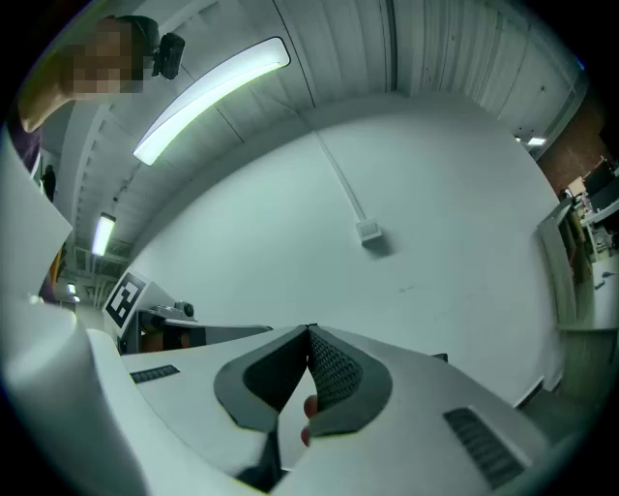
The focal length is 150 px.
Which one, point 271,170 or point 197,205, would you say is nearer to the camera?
point 271,170

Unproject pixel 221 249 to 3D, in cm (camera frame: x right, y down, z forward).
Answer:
(-55.1, 0.8, 83.5)

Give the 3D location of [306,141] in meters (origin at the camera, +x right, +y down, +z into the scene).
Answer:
(-0.027, -0.745, 0.894)

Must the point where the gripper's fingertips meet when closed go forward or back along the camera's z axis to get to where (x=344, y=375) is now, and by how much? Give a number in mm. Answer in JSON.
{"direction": "back", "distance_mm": 44}

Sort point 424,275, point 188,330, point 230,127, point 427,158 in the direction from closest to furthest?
point 188,330 → point 424,275 → point 427,158 → point 230,127

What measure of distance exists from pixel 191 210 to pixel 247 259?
0.933 m

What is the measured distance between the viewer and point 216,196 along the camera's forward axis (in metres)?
1.027

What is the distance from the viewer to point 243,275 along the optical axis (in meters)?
0.732

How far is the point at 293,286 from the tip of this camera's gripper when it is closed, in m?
0.547

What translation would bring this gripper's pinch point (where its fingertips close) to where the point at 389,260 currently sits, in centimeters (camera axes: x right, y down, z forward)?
(32.8, -0.4, 44.3)

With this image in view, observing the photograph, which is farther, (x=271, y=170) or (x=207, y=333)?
(x=271, y=170)

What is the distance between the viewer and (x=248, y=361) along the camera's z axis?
0.184 ft

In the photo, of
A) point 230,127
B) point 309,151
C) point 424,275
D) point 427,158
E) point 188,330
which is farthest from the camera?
point 230,127

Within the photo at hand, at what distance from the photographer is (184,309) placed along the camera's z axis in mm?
154

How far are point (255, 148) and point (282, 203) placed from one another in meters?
0.725

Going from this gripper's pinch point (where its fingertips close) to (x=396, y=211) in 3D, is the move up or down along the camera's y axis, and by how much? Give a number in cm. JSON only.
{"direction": "up", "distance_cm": 21.7}

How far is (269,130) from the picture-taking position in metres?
1.100

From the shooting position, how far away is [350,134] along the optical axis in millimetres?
806

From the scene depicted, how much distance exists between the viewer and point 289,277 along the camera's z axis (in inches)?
25.70

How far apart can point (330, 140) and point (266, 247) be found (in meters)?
0.796

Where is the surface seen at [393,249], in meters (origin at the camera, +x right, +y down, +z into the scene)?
(0.343, 0.006, 0.555)

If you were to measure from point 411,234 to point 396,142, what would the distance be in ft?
1.978

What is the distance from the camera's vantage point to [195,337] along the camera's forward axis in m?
0.086

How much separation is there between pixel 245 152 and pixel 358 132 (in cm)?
94.0

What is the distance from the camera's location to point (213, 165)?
123.2 centimetres

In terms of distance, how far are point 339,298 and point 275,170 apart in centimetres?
85.6

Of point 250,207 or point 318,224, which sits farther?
point 250,207
